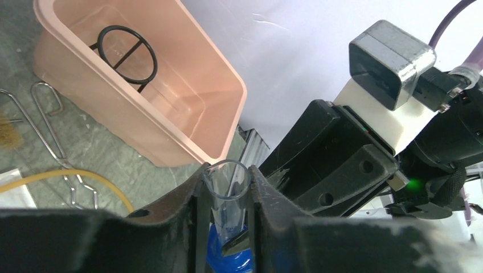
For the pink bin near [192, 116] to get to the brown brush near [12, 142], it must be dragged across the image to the left.
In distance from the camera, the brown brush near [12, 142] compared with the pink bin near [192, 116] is closer.
